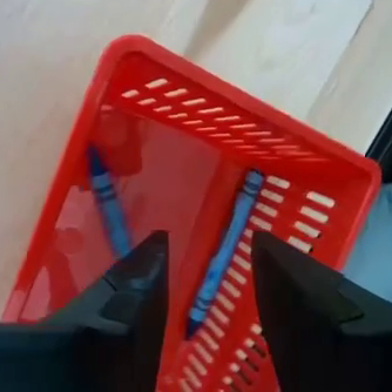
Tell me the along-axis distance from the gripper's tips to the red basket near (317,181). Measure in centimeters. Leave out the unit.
5.5

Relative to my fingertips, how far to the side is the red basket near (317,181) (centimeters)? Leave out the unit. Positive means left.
-4.8

